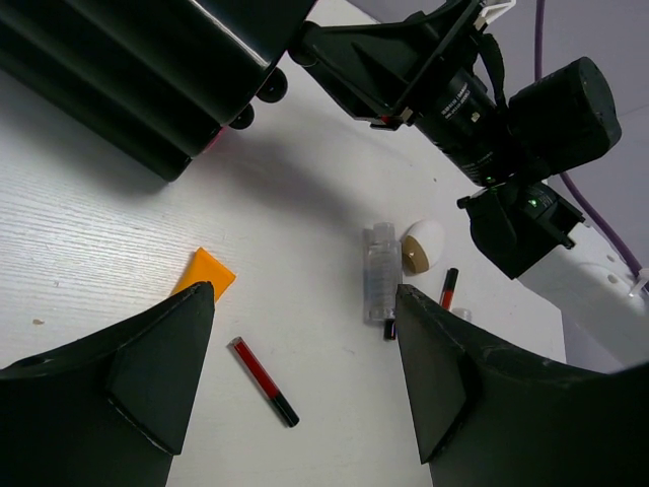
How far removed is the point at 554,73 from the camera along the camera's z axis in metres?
0.29

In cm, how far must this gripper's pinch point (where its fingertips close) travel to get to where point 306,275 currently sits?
29.0

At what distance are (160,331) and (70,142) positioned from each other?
0.30m

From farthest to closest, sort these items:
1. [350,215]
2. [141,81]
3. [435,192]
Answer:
[435,192]
[350,215]
[141,81]

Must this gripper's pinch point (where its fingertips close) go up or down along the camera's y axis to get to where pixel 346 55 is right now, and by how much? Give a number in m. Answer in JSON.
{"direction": "up", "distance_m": 0.150}

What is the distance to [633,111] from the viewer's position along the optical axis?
0.80 meters

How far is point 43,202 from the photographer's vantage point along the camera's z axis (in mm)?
306

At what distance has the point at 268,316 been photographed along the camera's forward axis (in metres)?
0.40

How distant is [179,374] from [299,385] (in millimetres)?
312

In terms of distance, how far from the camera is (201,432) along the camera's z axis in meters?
0.34

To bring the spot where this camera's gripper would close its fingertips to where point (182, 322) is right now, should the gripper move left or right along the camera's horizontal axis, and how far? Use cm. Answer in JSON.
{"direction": "left", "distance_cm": 3.4}

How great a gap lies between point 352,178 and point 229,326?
0.24 m

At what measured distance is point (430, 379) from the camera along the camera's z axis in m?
0.10

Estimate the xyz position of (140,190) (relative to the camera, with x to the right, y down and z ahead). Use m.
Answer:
(-0.156, -0.051, 0.351)

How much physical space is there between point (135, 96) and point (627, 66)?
81.2cm

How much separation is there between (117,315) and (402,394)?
1.116 ft

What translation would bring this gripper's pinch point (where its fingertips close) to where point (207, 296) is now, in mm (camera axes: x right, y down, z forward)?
(-34, 1, -8)

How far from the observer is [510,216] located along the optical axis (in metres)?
0.33

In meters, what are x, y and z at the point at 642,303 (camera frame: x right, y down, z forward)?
(0.249, 0.043, 0.301)

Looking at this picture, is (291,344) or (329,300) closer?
(291,344)

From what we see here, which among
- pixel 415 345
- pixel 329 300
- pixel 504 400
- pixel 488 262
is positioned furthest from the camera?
pixel 488 262

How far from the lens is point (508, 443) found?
62 mm

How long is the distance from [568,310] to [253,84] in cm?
30.9

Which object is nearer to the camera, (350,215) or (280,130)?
(280,130)

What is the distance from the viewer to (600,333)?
32.3 centimetres

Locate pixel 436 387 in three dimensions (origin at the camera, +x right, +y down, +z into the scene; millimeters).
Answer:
(29, 34, 97)

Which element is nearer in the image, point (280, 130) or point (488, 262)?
point (280, 130)
